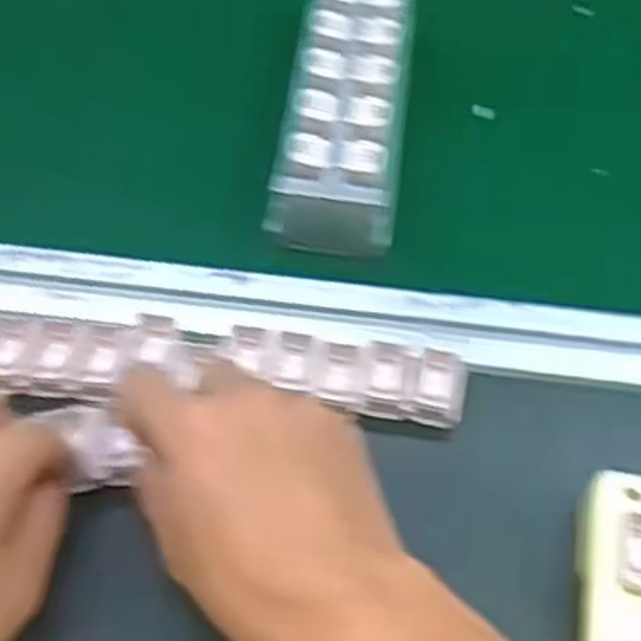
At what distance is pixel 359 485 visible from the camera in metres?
0.34

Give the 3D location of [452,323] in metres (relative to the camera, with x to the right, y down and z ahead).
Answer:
(0.064, 0.001, 0.471)

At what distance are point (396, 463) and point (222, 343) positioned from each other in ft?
0.32

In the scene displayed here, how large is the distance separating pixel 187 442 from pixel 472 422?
15.0 cm

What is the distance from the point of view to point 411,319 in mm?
471

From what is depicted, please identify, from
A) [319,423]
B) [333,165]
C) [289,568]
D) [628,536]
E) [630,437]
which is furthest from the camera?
[333,165]

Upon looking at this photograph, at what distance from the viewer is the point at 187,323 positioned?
45.5 centimetres

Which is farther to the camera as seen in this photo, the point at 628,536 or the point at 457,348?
the point at 457,348

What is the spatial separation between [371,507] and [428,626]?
0.172 feet

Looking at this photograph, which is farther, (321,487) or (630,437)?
(630,437)

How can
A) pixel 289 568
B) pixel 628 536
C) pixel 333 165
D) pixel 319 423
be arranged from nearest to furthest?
pixel 289 568, pixel 319 423, pixel 628 536, pixel 333 165

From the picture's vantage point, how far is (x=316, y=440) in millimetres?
343

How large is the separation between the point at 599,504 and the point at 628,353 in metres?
0.10

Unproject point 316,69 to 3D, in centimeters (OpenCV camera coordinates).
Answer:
(-0.2, -13.5, 52.6)

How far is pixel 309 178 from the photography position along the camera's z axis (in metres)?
0.48

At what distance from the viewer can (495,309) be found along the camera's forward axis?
0.48 meters

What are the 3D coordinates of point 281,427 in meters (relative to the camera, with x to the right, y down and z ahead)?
(-0.014, 0.037, 0.338)

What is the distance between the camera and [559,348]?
46.0 centimetres

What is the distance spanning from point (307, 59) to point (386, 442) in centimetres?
22.2

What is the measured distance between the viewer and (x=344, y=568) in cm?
30.6

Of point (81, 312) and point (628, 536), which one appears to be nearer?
point (628, 536)

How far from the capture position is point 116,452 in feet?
1.35
